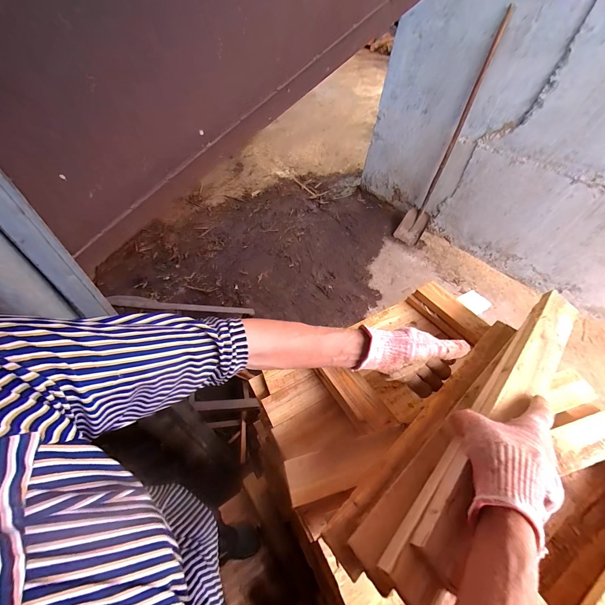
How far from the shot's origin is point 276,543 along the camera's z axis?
1037 millimetres

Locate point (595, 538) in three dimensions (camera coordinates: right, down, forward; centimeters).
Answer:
(40.4, 32.6, 38.8)

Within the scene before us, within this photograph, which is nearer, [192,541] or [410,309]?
[192,541]

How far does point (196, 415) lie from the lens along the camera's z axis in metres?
1.165

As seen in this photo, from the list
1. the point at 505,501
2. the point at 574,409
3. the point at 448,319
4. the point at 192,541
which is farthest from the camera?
the point at 448,319

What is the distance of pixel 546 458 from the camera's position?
0.257 m

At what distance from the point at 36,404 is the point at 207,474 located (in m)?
1.923

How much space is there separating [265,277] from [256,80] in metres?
2.380

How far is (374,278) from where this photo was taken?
283.8 cm

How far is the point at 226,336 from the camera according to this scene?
0.340 metres

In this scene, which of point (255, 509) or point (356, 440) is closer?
point (356, 440)

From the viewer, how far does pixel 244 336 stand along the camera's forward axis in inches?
13.79

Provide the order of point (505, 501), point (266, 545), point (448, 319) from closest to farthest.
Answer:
1. point (505, 501)
2. point (448, 319)
3. point (266, 545)

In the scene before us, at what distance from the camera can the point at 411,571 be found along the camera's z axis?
250 mm

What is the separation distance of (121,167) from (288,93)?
42.5 centimetres

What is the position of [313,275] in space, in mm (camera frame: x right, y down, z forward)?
(112, -263, 2835)

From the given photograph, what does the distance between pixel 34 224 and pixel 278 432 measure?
22.65 inches

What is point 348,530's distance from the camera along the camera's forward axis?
0.998 ft

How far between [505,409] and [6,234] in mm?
820

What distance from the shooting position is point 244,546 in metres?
1.035

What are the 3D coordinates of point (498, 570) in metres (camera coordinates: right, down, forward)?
(0.142, 0.194, 0.203)

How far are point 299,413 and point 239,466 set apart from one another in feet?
5.214

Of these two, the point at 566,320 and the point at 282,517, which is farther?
the point at 282,517
